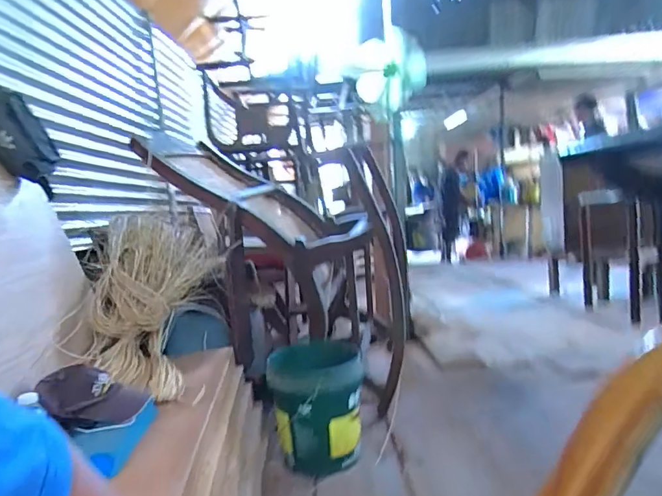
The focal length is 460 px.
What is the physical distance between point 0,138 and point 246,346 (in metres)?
1.013

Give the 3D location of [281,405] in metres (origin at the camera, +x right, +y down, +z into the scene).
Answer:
(-0.153, 0.473, 1.370)

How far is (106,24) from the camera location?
7.799ft

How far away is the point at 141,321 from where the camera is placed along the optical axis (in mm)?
1335

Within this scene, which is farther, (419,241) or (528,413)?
(419,241)

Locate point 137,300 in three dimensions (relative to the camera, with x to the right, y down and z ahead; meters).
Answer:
(-0.607, 0.164, 1.401)

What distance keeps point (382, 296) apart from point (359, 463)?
0.874 m

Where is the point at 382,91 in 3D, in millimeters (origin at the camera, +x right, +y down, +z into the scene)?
(277, -858, 2594)

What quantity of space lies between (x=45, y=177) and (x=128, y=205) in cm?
103.3

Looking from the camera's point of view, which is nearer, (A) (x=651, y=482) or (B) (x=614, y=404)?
(B) (x=614, y=404)

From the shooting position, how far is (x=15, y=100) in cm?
124.3

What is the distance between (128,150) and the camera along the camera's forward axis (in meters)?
2.349

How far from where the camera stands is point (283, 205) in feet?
7.202

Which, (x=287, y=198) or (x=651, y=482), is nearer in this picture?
(x=651, y=482)

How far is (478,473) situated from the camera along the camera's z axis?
138.8 cm

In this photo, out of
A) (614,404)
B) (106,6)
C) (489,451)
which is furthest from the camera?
(106,6)

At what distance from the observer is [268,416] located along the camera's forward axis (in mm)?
1546

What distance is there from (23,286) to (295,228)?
1265 millimetres

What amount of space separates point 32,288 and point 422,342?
1.922m

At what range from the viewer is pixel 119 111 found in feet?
8.137

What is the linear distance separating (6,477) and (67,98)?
2.102 m

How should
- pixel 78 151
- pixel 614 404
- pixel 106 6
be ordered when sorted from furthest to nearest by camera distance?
pixel 106 6, pixel 78 151, pixel 614 404

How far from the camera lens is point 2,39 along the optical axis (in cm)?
156.3
